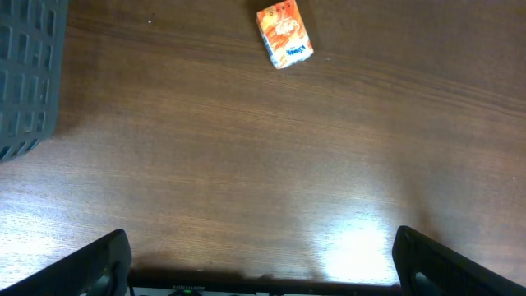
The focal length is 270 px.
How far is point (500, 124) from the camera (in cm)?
44.3
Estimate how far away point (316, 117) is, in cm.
39.3
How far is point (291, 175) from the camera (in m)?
0.398
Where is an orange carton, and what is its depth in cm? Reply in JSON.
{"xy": [280, 23], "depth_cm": 34.0}
